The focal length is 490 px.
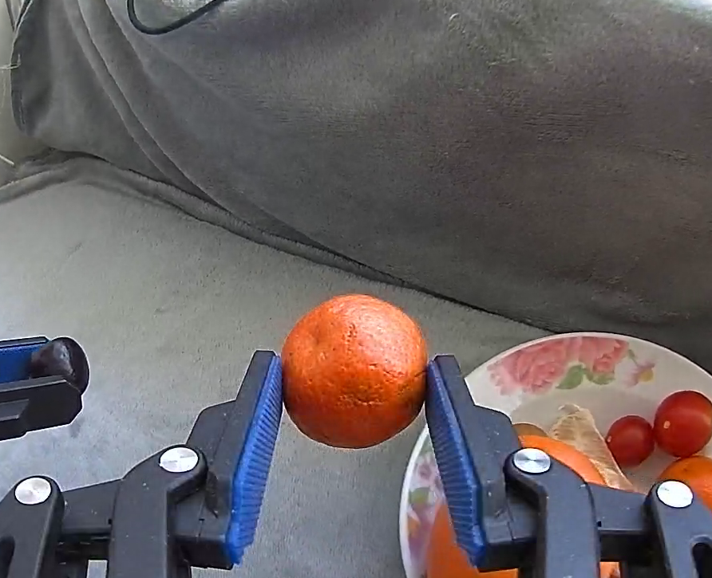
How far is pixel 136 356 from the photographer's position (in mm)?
264

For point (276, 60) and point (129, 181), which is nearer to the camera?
point (276, 60)

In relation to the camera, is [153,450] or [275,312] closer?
[153,450]

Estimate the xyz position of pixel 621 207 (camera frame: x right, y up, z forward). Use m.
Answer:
(0.124, 0.036, 0.204)

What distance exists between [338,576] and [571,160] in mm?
206

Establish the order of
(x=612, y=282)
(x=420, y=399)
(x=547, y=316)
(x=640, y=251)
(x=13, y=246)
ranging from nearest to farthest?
(x=420, y=399) < (x=640, y=251) < (x=612, y=282) < (x=547, y=316) < (x=13, y=246)

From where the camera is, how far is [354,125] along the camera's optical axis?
0.720 feet

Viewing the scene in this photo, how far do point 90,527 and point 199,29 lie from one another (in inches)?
8.72

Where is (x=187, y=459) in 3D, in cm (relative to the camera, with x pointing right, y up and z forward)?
(-2.9, -3.1, 8.0)

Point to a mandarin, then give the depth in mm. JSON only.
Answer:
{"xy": [354, 370], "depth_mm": 113}

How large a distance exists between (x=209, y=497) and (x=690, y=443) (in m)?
0.204

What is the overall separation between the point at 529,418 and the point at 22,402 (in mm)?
210

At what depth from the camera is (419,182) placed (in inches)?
9.22

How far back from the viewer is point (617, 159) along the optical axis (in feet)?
0.619

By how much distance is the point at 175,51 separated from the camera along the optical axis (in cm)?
23.3

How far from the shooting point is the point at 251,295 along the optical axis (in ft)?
0.976

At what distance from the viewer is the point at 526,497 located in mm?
76

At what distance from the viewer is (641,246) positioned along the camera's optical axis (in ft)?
0.697
